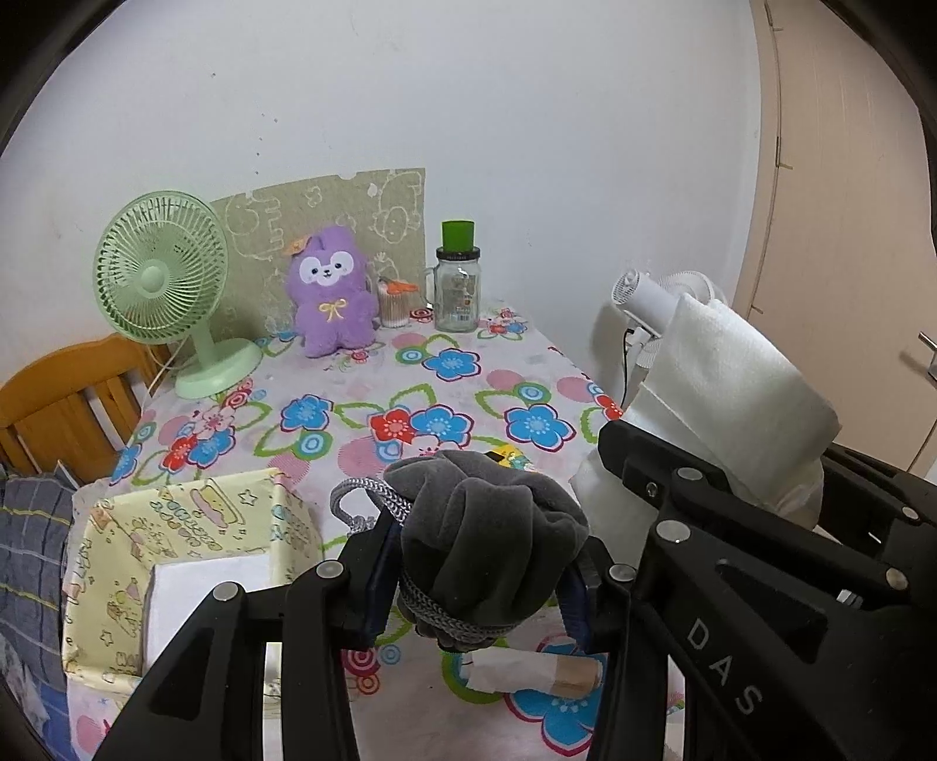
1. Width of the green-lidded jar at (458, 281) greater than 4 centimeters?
yes
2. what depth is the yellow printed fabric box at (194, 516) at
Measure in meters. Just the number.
0.206
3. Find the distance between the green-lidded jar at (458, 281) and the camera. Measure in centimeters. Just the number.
55.6
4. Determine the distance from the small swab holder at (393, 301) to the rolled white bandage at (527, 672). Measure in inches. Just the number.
22.3
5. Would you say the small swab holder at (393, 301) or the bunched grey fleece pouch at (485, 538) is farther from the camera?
small swab holder
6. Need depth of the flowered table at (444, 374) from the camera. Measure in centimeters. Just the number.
49.9
